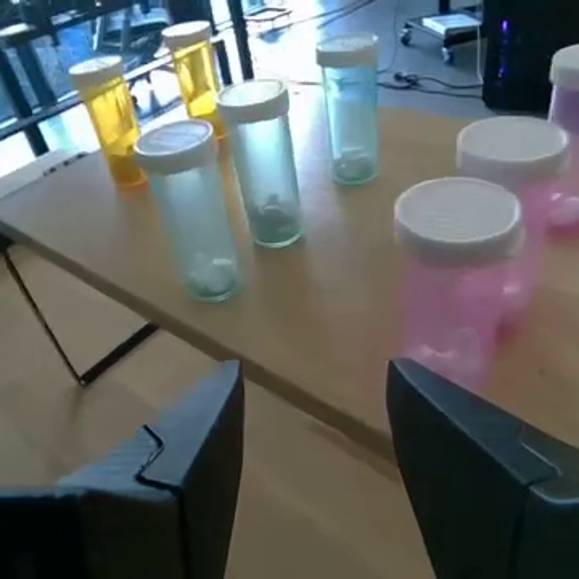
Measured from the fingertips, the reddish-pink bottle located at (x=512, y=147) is 0.072 meters away.
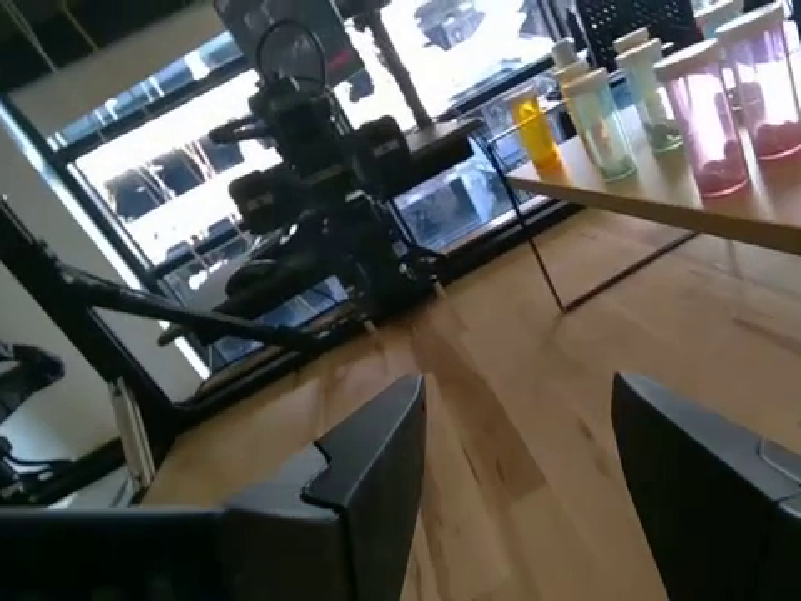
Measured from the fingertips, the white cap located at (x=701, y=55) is 0.180 meters away.
